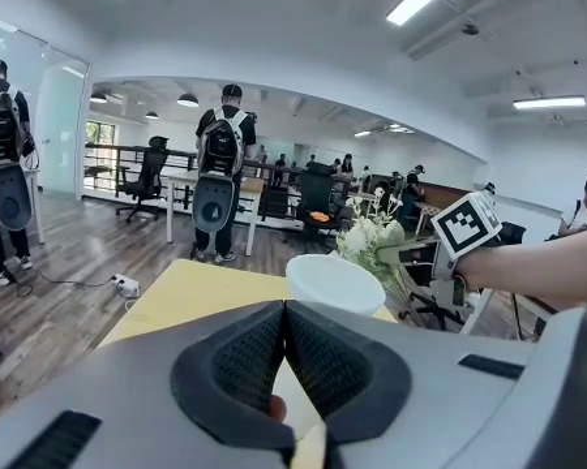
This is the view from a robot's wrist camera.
- camera-to-surface at (257,196) distance (metres): 2.0
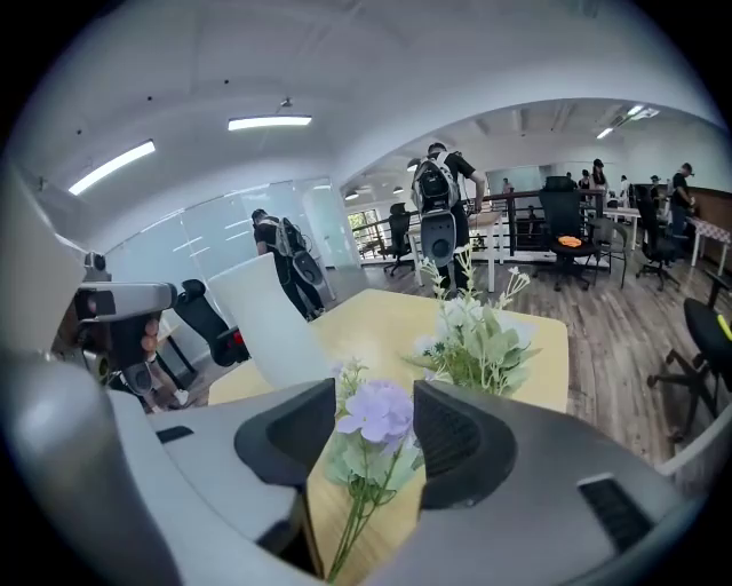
- camera-to-surface at (390,340) distance (metres): 0.4
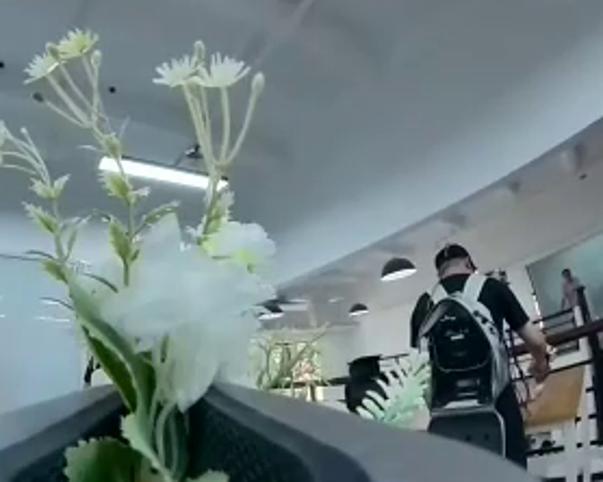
- camera-to-surface at (345,118) distance (metres): 4.0
